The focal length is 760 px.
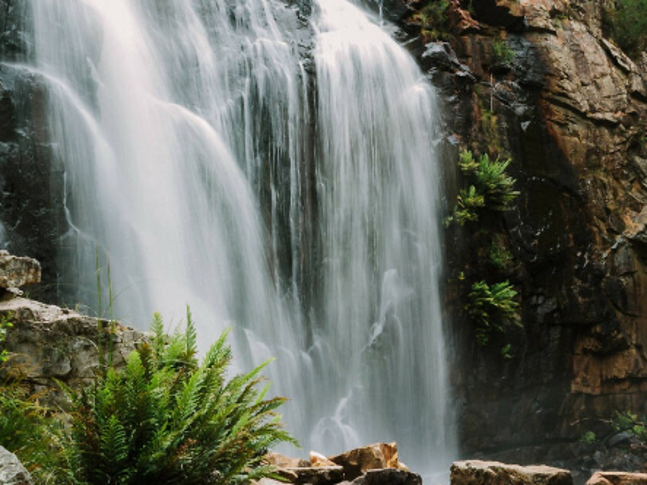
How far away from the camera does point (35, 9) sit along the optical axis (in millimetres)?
13860

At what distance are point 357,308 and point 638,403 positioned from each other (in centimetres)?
797

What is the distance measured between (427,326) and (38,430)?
12.2 metres

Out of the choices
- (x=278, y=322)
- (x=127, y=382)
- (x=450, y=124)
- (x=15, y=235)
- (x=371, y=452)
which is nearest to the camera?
(x=127, y=382)

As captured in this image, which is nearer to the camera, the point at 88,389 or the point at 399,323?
the point at 88,389

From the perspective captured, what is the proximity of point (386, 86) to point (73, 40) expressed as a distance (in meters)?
6.87

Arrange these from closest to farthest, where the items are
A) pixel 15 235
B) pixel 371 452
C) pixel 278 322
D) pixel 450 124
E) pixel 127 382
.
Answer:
pixel 127 382, pixel 371 452, pixel 15 235, pixel 278 322, pixel 450 124

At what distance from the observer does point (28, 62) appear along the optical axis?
13255mm

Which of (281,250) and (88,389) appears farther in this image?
(281,250)

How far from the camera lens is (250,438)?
16.5 feet

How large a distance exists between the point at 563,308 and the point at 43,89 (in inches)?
474

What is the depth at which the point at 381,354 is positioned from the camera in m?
15.8

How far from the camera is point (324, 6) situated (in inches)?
728

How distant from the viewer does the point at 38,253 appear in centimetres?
1194

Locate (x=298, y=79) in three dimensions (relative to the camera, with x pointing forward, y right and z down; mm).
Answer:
(16474, -526, -3503)

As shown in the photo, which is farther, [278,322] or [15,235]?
[278,322]

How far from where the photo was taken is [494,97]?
18304 millimetres

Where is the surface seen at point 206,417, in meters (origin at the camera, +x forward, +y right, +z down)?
(4.76, -0.72, 1.08)

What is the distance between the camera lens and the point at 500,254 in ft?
56.2

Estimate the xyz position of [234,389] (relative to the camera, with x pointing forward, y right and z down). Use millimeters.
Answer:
(5162, -593, 982)

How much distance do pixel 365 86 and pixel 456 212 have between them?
11.5 feet

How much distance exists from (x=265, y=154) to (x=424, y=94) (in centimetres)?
455

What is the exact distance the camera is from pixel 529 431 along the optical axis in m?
17.4
